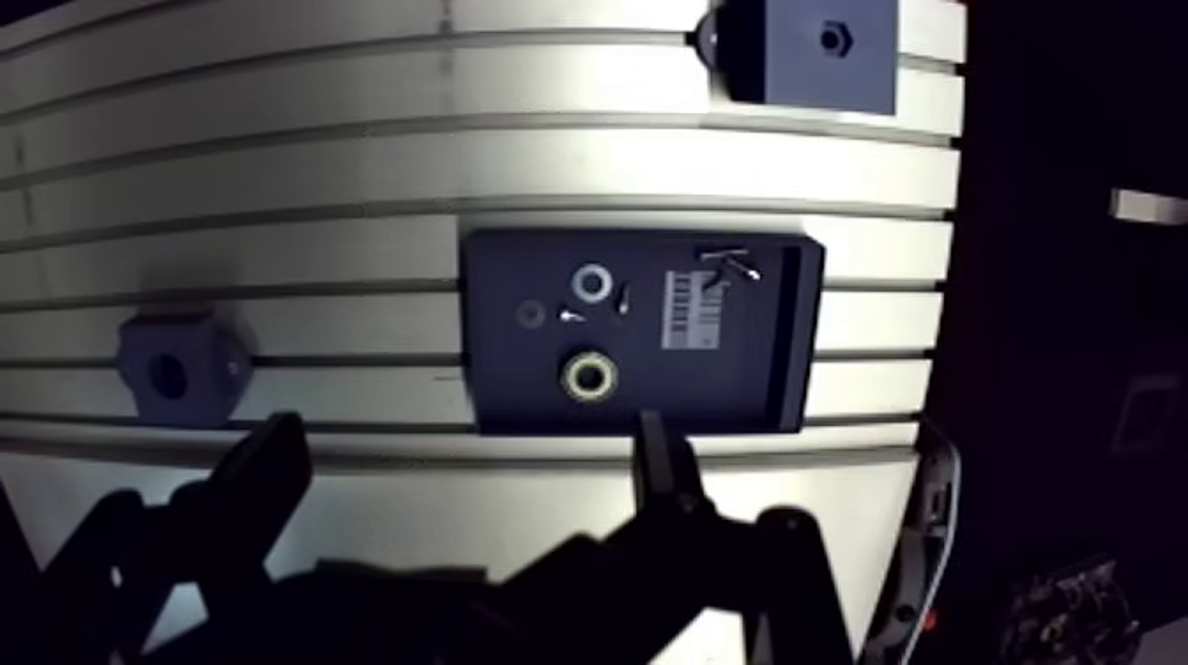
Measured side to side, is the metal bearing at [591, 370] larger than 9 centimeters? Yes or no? no
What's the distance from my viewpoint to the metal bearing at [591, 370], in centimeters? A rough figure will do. Approximately 43 centimeters.
